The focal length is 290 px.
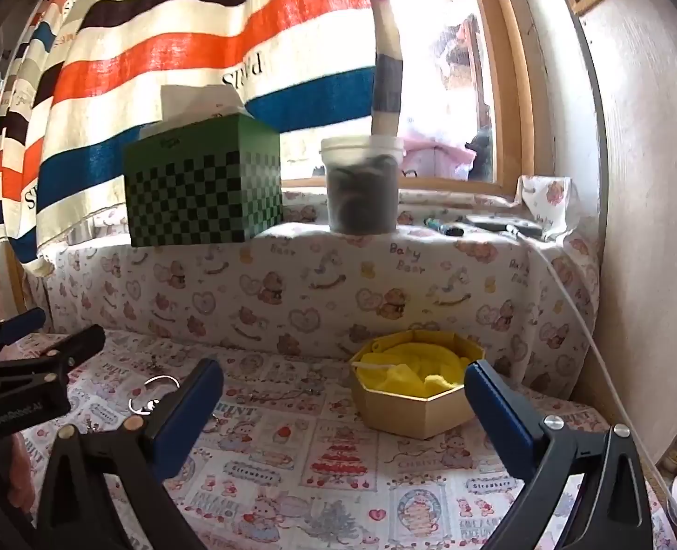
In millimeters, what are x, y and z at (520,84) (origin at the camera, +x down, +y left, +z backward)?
(-306, -288, -309)

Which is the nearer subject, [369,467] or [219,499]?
[219,499]

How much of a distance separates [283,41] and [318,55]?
0.057m

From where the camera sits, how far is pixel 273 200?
0.348 meters

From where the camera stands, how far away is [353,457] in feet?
0.592

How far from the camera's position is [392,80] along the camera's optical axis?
9.41 inches

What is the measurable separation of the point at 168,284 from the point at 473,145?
515 millimetres

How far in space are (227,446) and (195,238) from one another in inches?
8.13

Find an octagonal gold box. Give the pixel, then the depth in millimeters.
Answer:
[412,390], 201 millimeters

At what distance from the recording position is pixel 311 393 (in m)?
0.259

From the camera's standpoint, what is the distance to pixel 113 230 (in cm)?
43.2

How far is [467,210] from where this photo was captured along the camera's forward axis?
1.160 ft

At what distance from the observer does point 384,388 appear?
20.8cm

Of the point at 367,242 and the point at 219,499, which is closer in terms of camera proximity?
the point at 219,499

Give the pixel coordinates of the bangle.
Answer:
(154, 394)

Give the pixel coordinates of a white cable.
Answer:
[584, 326]

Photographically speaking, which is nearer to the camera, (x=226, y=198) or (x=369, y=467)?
(x=369, y=467)

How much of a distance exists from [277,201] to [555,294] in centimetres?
36.3

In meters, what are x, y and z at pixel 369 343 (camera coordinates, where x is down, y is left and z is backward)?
(0.069, -0.031, -0.280)

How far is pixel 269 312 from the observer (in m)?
0.311
